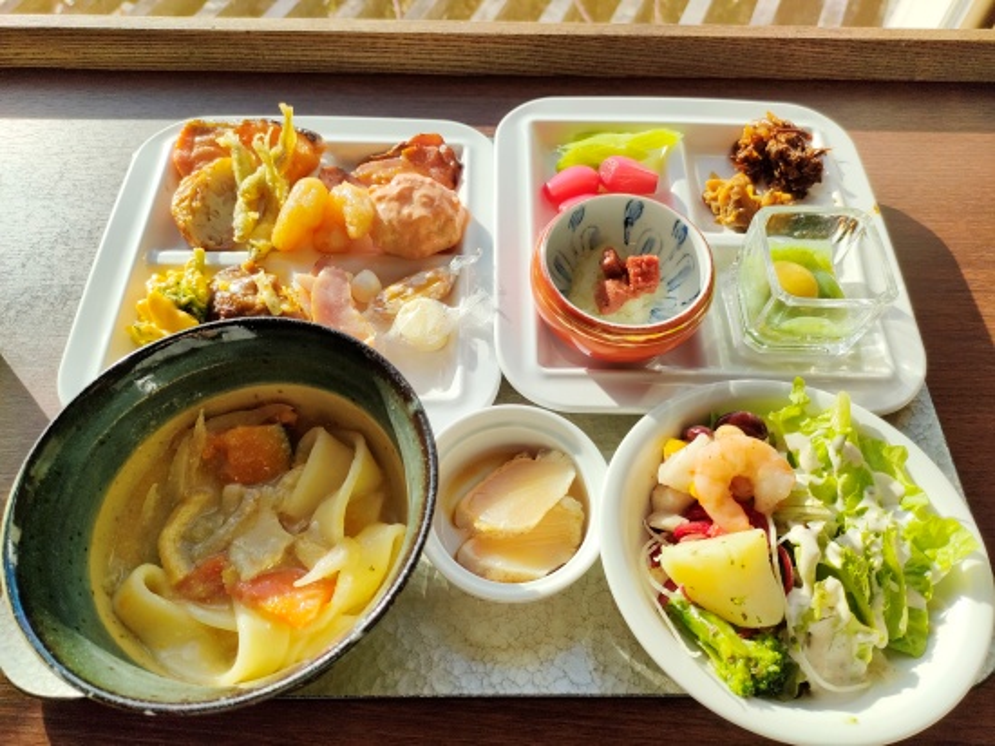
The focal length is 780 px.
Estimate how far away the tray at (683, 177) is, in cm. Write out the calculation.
Edge pixels: (496, 269), (901, 269)
Actual size ≈ 24.1 cm
Apparent size = 901 − 496 = 405 px
Depth = focal length × actual size / apparent size = 780 × 24.1 / 405 = 46.4 cm
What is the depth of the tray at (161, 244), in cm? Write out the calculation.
Edge pixels: (57, 371), (500, 371)
Actual size ≈ 25.7 cm
Apparent size = 500 − 57 = 443 px
Depth = focal length × actual size / apparent size = 780 × 25.7 / 443 = 45.3 cm
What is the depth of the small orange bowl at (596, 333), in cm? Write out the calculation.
Edge pixels: (529, 278), (715, 278)
Actual size ≈ 10.0 cm
Apparent size = 715 − 529 = 186 px
Depth = focal length × actual size / apparent size = 780 × 10.0 / 186 = 41.9 cm
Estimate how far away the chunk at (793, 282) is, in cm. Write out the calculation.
Edge pixels: (777, 279), (816, 279)
Actual size ≈ 2.1 cm
Apparent size = 816 − 777 = 39 px
Depth = focal length × actual size / apparent size = 780 × 2.1 / 39 = 42.0 cm
